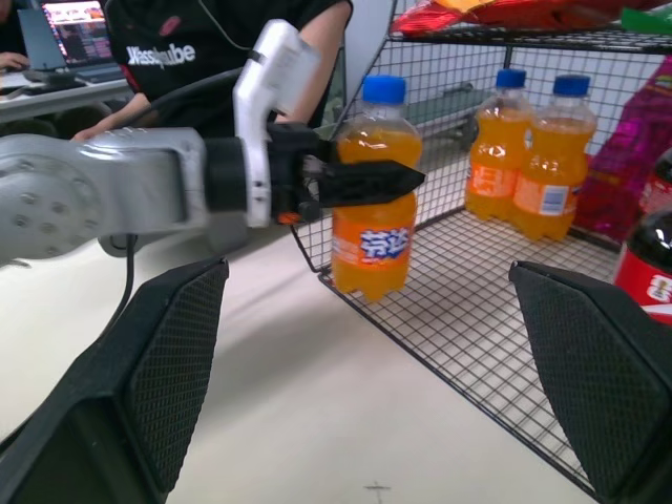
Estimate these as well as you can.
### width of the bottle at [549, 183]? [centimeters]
5.4 centimeters.

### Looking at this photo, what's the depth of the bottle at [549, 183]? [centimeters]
39.5 centimeters.

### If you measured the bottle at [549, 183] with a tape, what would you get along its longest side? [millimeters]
156 millimeters.

